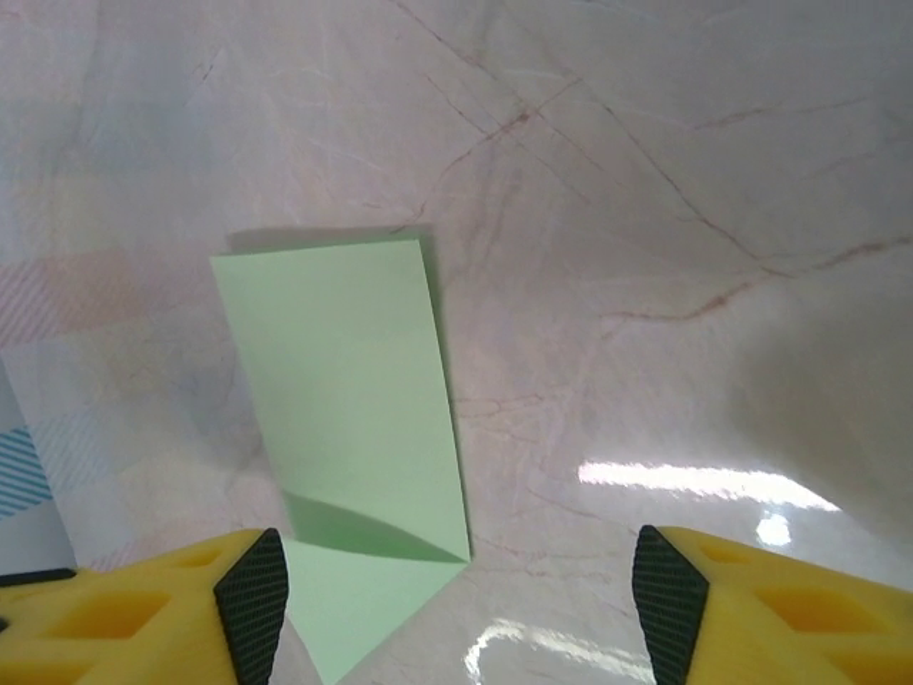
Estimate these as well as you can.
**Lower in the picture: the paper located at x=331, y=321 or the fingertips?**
the fingertips

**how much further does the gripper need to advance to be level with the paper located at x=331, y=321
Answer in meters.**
0.096 meters

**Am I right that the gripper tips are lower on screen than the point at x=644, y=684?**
no

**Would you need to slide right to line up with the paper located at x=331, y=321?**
no

